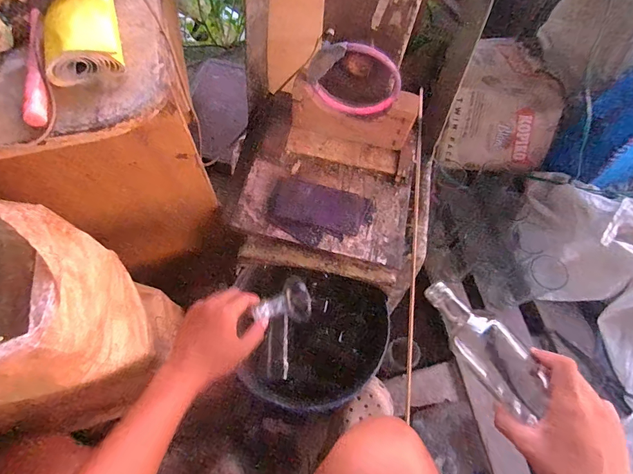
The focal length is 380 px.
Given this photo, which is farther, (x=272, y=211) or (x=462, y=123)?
(x=462, y=123)

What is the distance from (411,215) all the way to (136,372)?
49.6 centimetres

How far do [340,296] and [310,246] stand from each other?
197 mm

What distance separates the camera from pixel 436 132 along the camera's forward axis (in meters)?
0.704

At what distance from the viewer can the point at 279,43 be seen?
1.364 meters

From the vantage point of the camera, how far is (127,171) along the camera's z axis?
22.67 inches

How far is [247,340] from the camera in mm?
530

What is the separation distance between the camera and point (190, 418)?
0.907 meters

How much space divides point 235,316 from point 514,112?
0.792 meters

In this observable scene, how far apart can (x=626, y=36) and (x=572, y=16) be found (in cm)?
15.9

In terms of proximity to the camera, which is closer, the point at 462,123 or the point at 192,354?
the point at 192,354

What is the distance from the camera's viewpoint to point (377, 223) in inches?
26.01

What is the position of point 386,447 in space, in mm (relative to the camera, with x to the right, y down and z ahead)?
(72, 217, 406)

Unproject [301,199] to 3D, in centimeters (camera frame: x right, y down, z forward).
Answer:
(-2.7, -6.8, 65.6)

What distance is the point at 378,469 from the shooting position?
0.400 meters

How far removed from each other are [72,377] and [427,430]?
0.782m

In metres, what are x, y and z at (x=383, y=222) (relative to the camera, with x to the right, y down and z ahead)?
(0.117, -0.028, 0.662)

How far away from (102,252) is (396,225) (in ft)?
1.479

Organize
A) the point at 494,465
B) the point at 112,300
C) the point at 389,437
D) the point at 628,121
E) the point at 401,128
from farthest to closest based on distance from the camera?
the point at 494,465 → the point at 628,121 → the point at 401,128 → the point at 112,300 → the point at 389,437

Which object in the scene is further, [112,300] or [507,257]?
[507,257]

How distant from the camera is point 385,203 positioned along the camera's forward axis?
26.62 inches

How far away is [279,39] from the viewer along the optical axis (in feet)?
4.441

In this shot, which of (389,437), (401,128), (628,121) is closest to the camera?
(389,437)
